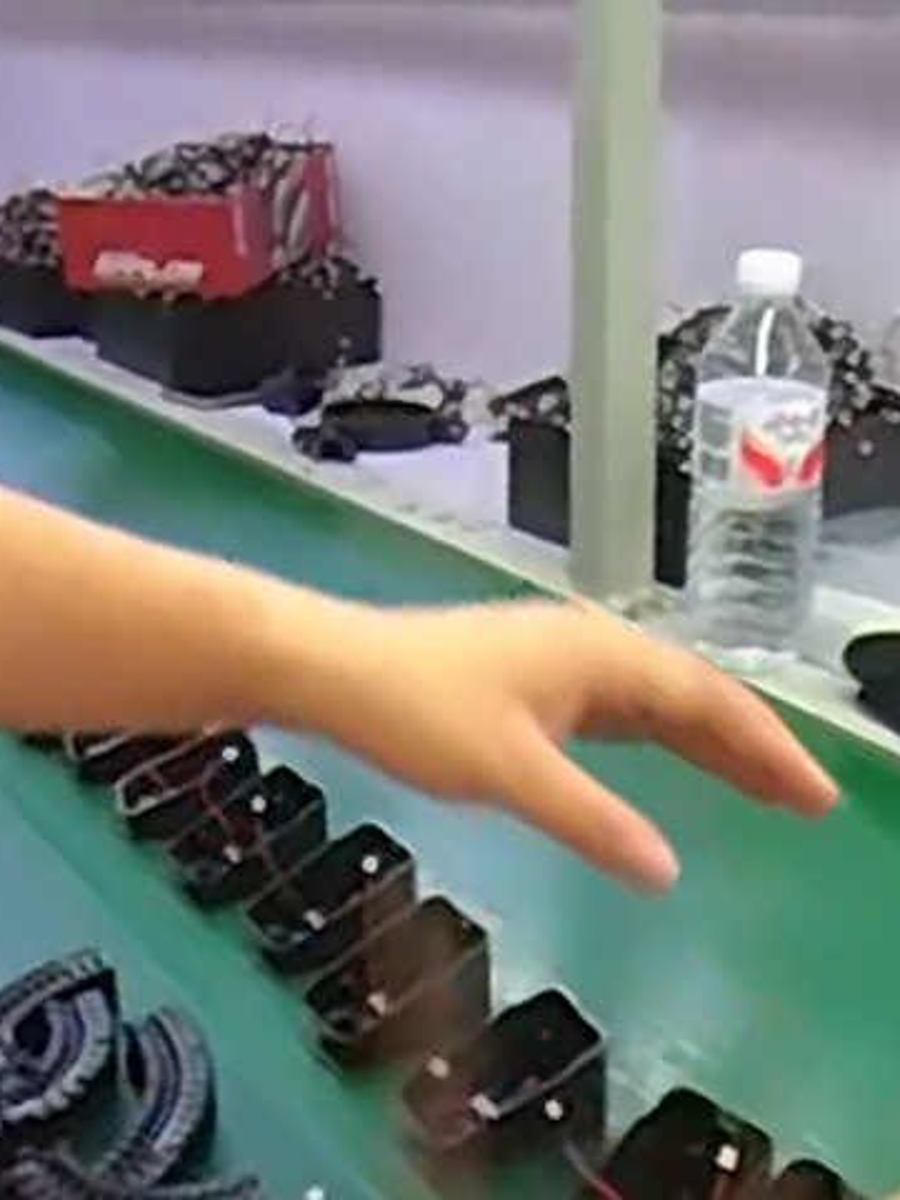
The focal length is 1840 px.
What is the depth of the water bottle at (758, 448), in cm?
100.6
